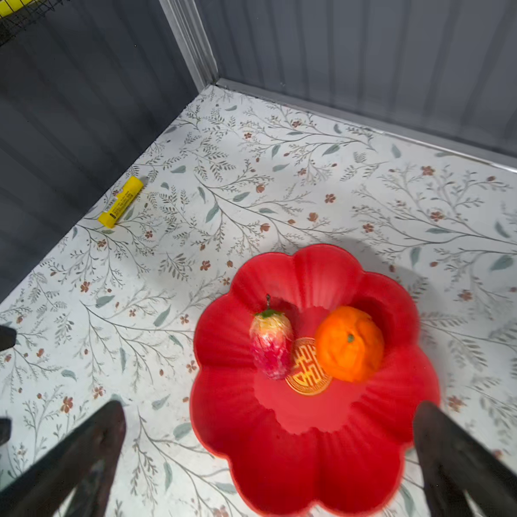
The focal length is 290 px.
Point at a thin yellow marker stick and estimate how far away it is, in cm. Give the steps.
Position in the image: (120, 206)
Opposite edges: (103, 225), (139, 179)
Size in pixels = √((139 − 103)² + (225 − 179)²) = 58 px
Actual size ≈ 9.9 cm
Distance from the camera = focal length × actual size ÷ size in pixels = 290 × 9.9 ÷ 58 = 49.5 cm
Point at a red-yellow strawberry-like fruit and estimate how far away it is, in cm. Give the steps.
Position in the image: (271, 344)
Opposite edges: (249, 335), (292, 338)
Size in pixels = √((292 − 249)² + (338 − 335)²) = 43 px
Actual size ≈ 4.8 cm
Distance from the camera = focal length × actual size ÷ size in pixels = 290 × 4.8 ÷ 43 = 32.4 cm
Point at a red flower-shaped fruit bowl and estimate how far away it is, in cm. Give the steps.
Position in the image: (296, 469)
Opposite edges: (194, 380), (438, 380)
Size in pixels = 438 − 194 = 244 px
Actual size ≈ 24.3 cm
Distance from the camera = focal length × actual size ÷ size in pixels = 290 × 24.3 ÷ 244 = 28.9 cm
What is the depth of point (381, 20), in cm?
40.1
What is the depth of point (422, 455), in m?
0.091
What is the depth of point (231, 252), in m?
0.440
